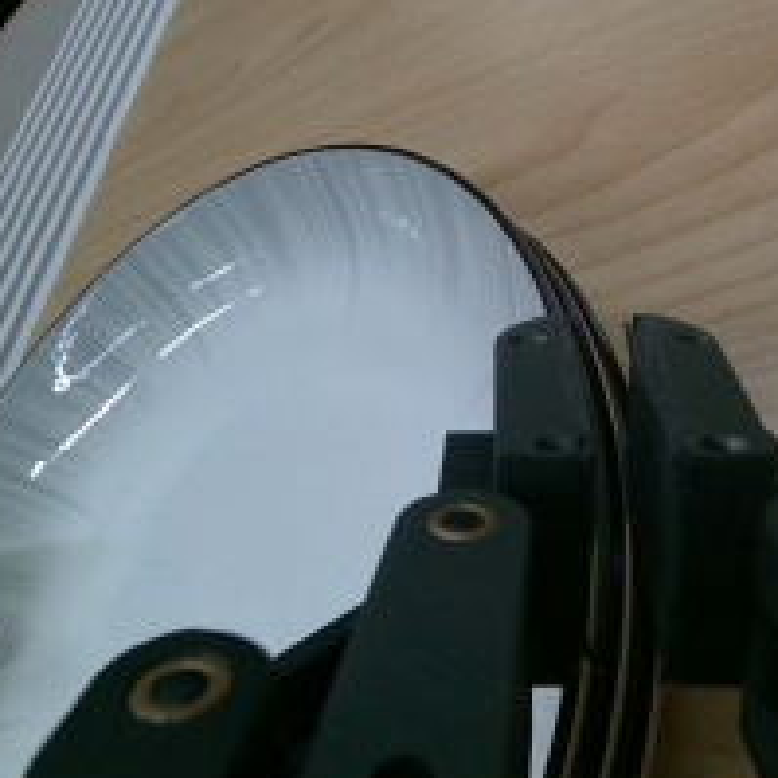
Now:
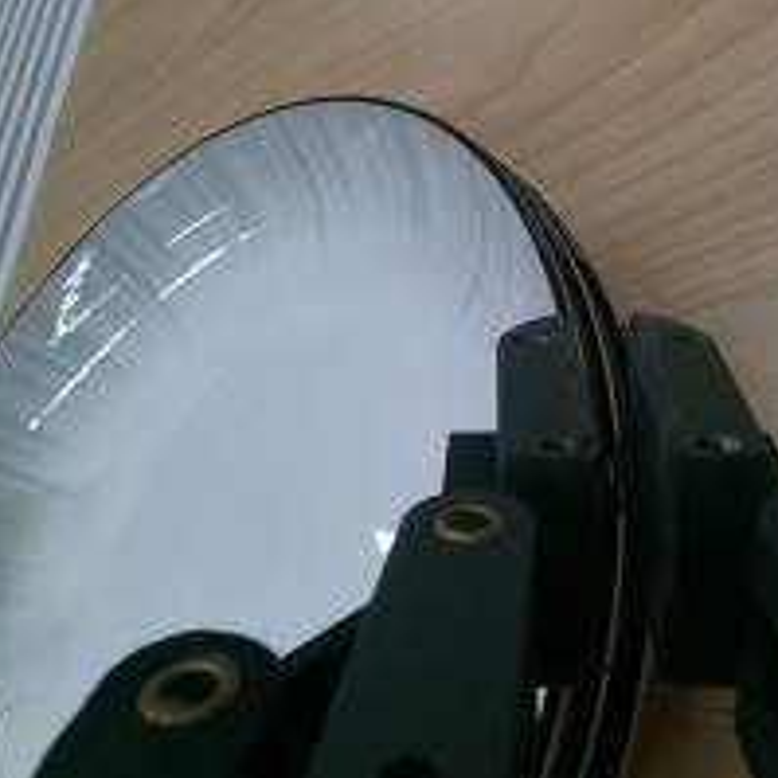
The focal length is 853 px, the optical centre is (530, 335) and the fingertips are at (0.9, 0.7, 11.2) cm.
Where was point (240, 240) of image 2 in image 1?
[275, 279]
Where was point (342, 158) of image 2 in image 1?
[377, 208]
